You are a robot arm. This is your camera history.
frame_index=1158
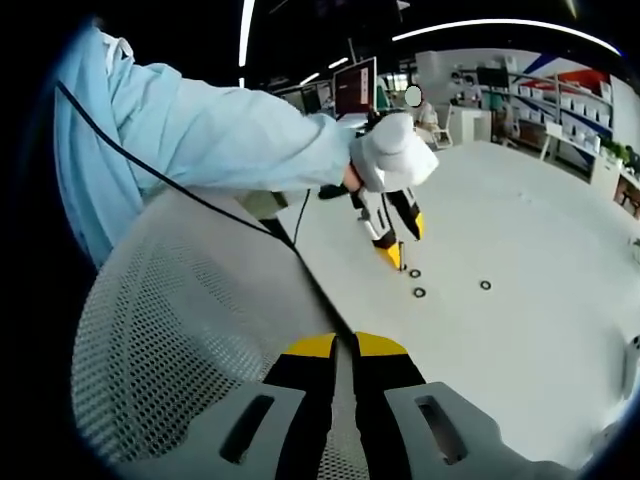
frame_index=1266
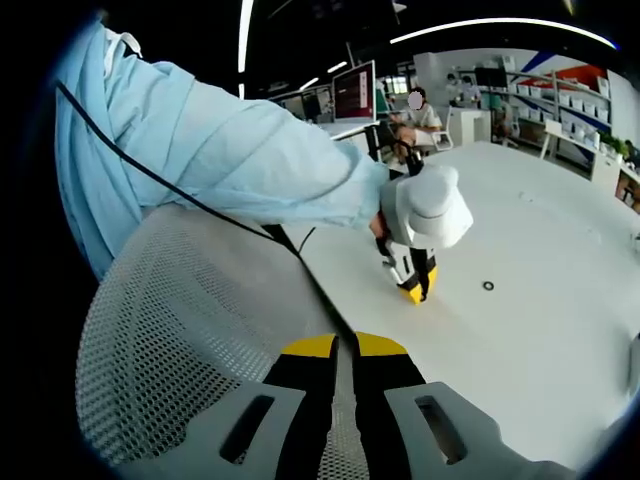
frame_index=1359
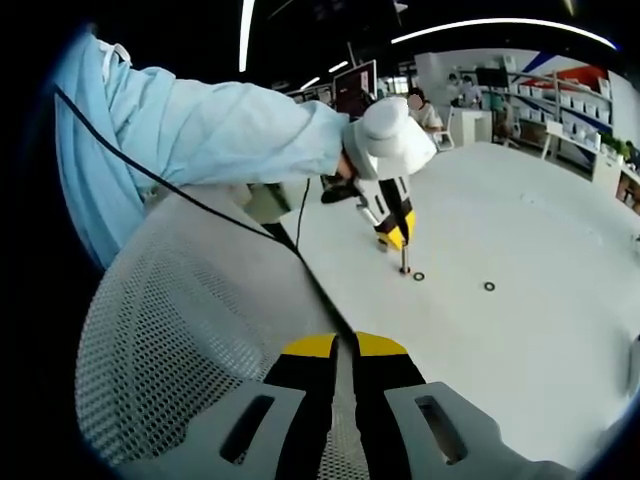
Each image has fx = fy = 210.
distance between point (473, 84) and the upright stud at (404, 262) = 454.4 cm
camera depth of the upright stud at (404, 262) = 32.8 cm
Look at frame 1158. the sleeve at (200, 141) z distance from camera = 17.4 cm
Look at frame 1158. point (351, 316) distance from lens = 29.6 cm
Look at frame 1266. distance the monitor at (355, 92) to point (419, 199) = 79.0 cm
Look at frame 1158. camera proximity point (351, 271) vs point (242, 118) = point (242, 118)
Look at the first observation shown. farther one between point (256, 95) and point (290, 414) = point (256, 95)
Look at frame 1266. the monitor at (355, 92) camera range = 70.1 cm
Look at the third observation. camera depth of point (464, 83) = 268.4 cm
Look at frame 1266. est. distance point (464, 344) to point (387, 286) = 15.6 cm
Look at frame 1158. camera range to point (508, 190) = 45.9 cm
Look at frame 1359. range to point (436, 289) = 29.7 cm
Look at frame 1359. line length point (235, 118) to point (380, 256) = 32.6 cm
